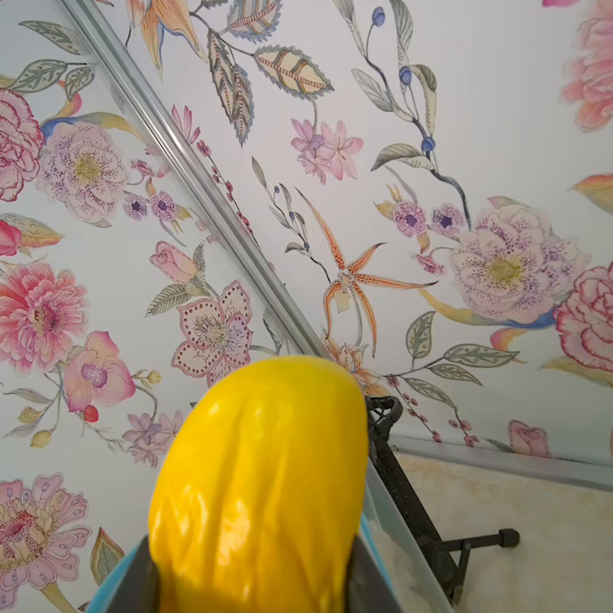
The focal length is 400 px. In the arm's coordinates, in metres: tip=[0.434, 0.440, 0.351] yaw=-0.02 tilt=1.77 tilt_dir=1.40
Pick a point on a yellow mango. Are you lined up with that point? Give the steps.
Yellow mango: at (259, 490)
Spot straight below the gripper: (271, 563)
Offset right in the image ≈ 0.014 m (measured parallel to the ground, though from here the point appears left of the landing spot)
Offset up in the image ≈ -0.015 m (measured parallel to the ground, though from here the point appears above the landing spot)
Image right, in the arm's axes = (cos(yaw), sin(yaw)) = (cos(-0.02), sin(-0.02)) = (1.000, -0.020)
Image up, in the arm's axes = (-sin(yaw), cos(yaw)) = (0.020, 1.000)
Move = offset right × image right + offset up × image up = 0.014 × (1.000, -0.020) + (-0.015) × (0.020, 1.000) = (0.014, -0.015) m
Target = tip + move = (0.434, 0.440) + (0.014, -0.015) = (0.448, 0.425) m
Length of the move = √(0.014² + (-0.015)²) = 0.021 m
Lined up (within 0.02 m)? 0.021 ≥ 0.02, so no
